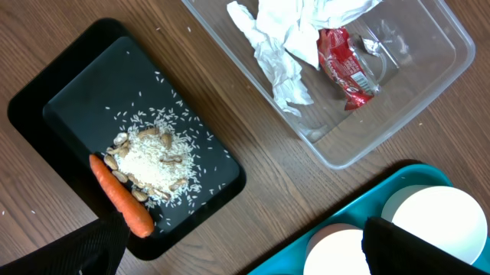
1. To push the carrot toward the red wrapper, which side of the carrot does my hand go on, left or right, from the camera's view?
Left
2. Suppose the image were accidentally flipped left-to-right. On which side of centre would the red wrapper then be, right or left?
Left
